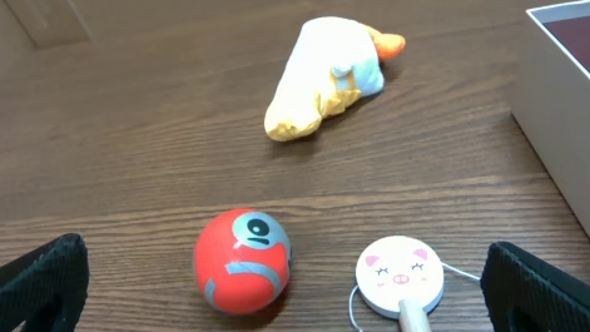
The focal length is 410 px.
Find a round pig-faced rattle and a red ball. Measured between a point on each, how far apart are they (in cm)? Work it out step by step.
Round pig-faced rattle: at (400, 266), depth ≈ 24.0 cm
Red ball: at (243, 252), depth ≈ 22.0 cm
Difference across the image ≈ 9.2 cm
Depth difference = 24.0 - 22.0 = 2.0 cm
Total distance = √(difference across the image² + depth difference²) = √(9.2² + 2.0²) = 9.4 cm
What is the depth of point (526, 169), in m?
0.284
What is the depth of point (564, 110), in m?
0.244
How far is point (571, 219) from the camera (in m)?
0.249
